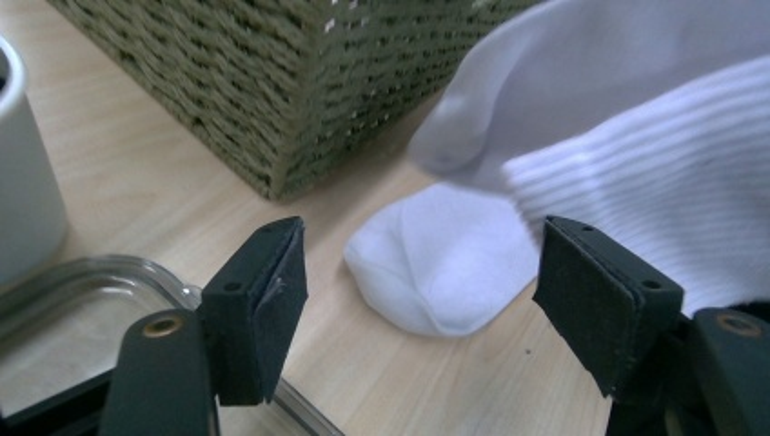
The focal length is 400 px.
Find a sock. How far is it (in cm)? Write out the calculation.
Pixel: (442, 253)
Endpoints: (412, 197), (477, 327)
Span in pixels = √((477 - 412)² + (327 - 197)²) = 145 px
Real span ≈ 8.2 cm
Distance = focal length · real span / span in pixels = 400 · 8.2 / 145 = 22.6 cm
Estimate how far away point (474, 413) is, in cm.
17.7
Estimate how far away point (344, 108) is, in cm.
18.7
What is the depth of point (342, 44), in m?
0.15
